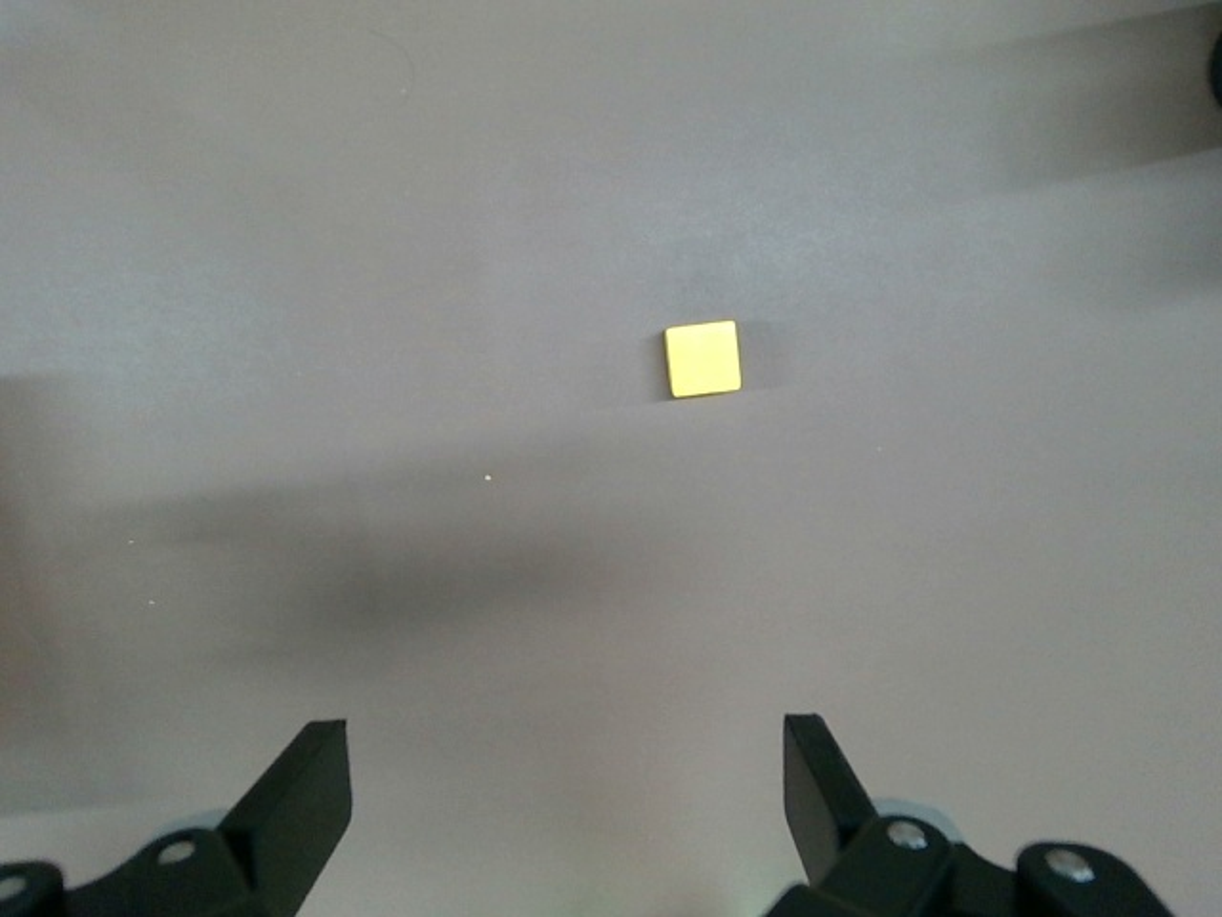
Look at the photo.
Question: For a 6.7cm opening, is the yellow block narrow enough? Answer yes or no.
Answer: Yes

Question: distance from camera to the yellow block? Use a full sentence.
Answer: The camera sees the yellow block at a depth of 52.7cm.

